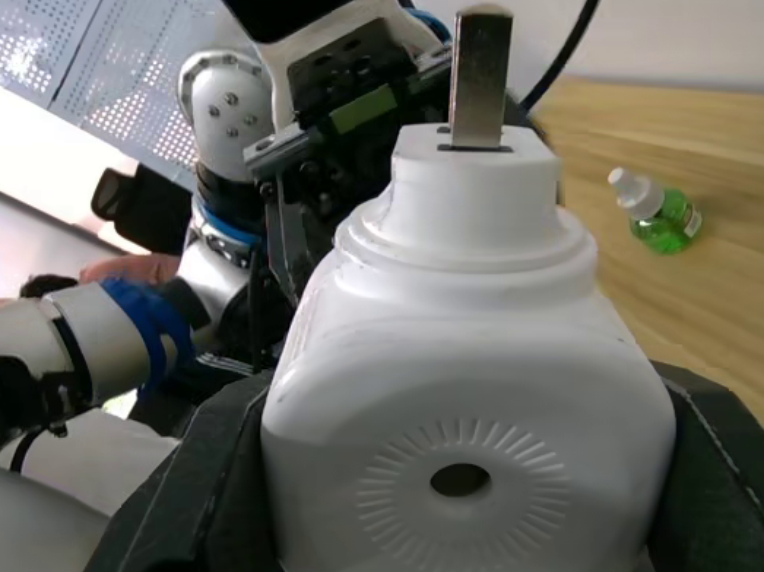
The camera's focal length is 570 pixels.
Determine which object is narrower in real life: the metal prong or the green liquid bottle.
metal prong
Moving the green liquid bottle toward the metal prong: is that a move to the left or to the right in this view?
left
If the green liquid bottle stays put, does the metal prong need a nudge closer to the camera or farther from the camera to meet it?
farther
